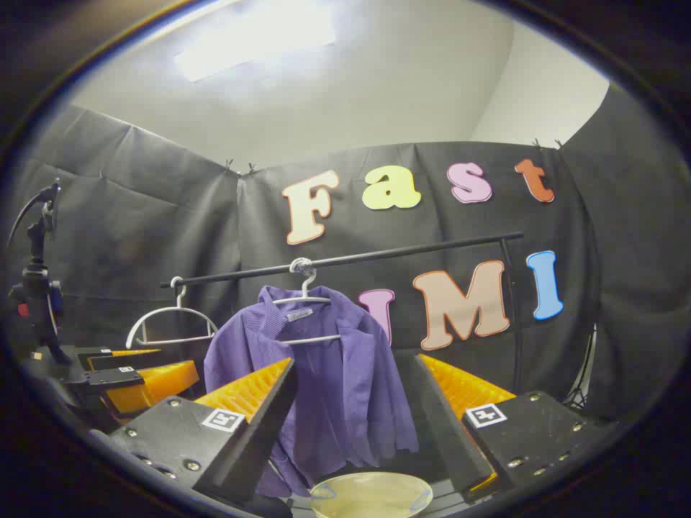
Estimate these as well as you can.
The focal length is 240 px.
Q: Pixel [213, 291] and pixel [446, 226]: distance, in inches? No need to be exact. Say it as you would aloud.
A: thirty-six inches
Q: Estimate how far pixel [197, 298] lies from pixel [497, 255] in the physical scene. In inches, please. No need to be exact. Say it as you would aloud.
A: forty-three inches
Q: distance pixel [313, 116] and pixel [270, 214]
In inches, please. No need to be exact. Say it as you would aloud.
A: fifty-six inches
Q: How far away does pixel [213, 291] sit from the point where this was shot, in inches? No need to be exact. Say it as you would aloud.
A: twenty-nine inches
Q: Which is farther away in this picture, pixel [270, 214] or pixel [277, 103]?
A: pixel [277, 103]
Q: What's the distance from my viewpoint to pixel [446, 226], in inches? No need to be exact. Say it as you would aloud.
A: thirty-one inches
